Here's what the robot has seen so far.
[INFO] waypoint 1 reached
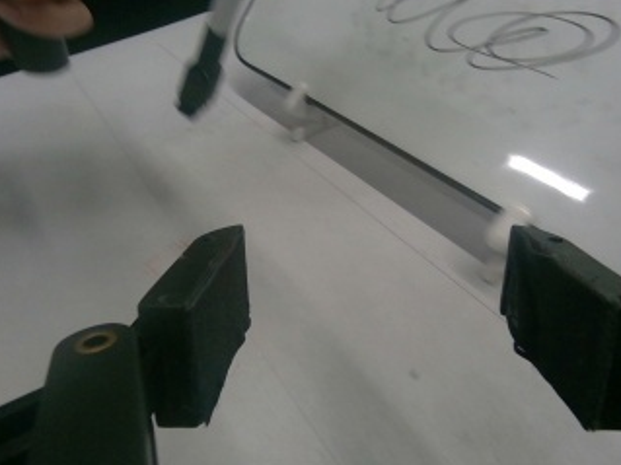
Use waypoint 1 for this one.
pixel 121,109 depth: 37.5 cm
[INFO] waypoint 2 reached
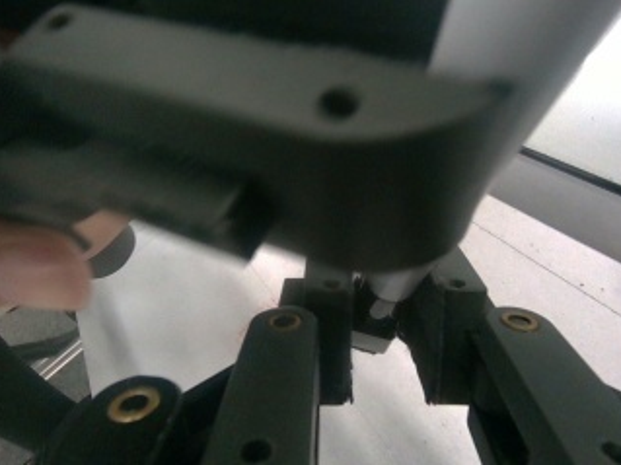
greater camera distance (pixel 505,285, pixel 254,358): pixel 505,285
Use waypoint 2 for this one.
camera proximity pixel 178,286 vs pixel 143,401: pixel 143,401
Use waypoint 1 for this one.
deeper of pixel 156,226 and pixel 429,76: pixel 156,226
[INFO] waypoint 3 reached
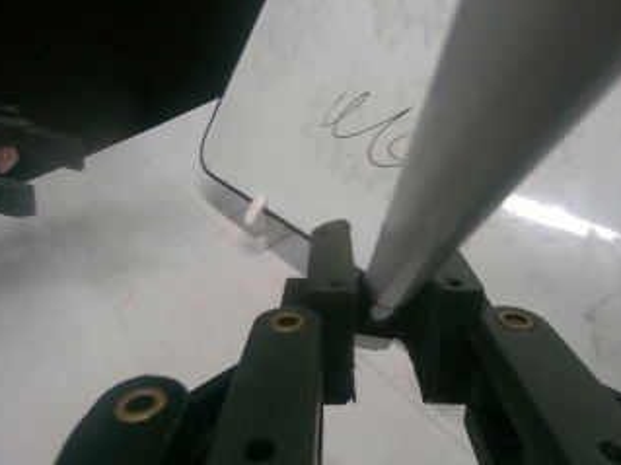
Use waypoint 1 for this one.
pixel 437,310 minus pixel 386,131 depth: -4.4 cm
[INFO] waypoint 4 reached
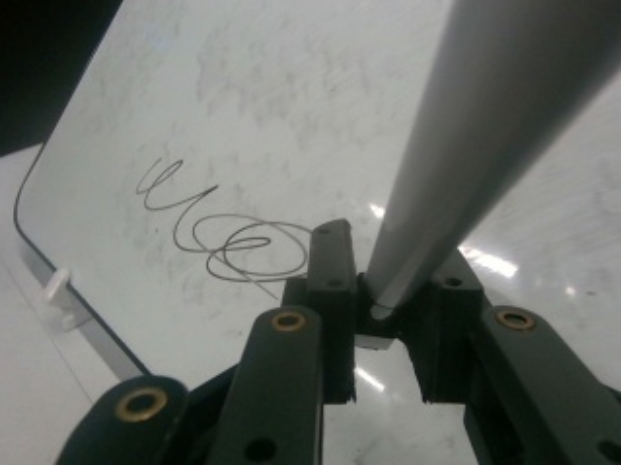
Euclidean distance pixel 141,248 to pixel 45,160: 14.8 cm
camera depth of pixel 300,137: 18.8 cm
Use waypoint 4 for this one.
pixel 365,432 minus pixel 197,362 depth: -4.7 cm
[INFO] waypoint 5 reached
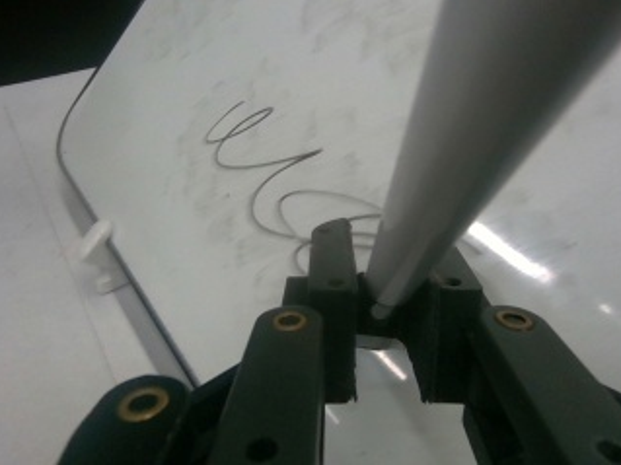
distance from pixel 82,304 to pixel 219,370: 11.3 cm
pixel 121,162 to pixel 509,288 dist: 19.5 cm
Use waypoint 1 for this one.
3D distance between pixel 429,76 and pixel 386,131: 3.6 cm
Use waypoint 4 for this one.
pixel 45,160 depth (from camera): 31.6 cm
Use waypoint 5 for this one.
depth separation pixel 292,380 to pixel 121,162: 16.4 cm
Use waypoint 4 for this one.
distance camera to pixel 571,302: 11.4 cm
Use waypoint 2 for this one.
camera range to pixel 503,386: 6.7 cm
